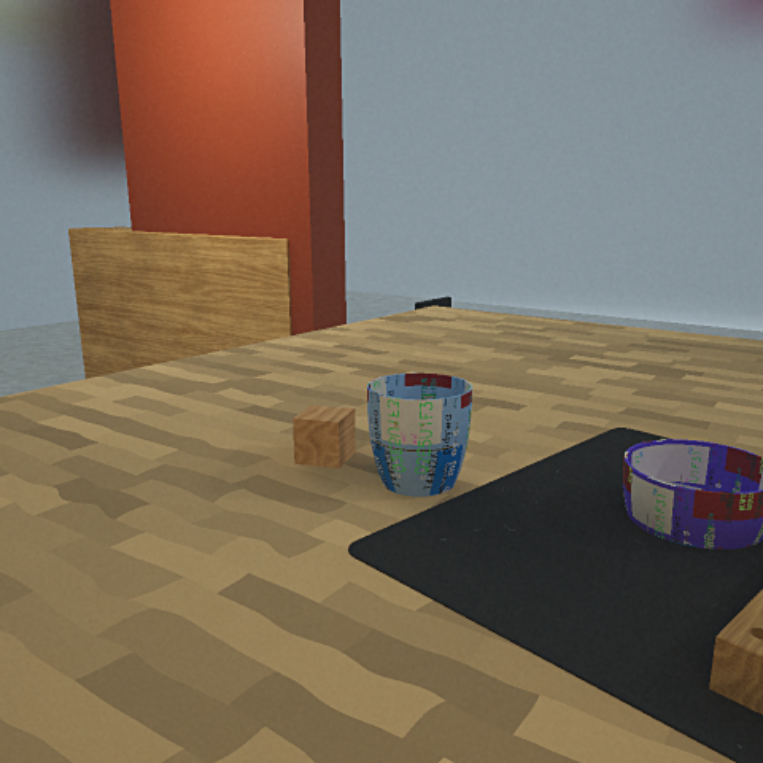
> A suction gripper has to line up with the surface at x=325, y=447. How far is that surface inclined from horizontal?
90°
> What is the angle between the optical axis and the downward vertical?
76°
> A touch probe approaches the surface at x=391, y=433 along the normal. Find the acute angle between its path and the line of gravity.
86°
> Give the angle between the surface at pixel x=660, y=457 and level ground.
87°
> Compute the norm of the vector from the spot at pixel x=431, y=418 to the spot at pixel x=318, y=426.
3.9 inches
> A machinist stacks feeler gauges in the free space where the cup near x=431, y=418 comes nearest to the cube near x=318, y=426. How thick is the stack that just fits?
1.1 inches
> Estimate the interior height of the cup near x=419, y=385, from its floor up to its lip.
2.4 inches
